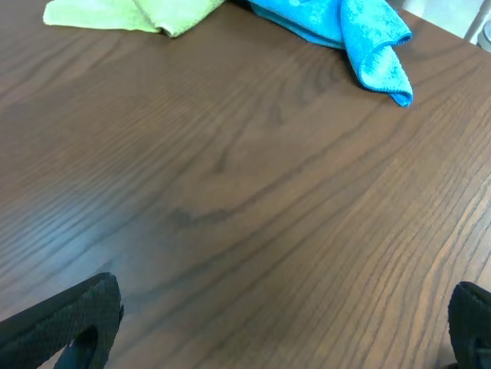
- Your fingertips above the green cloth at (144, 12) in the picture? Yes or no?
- no
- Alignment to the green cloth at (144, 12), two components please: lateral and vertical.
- left 6 inches, up 3 inches
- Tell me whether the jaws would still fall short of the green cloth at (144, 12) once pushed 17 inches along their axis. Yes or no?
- no
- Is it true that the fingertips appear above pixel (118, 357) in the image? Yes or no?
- yes
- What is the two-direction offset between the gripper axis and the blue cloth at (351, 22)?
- right 3 inches, up 3 inches
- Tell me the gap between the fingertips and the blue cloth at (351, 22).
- 13 inches
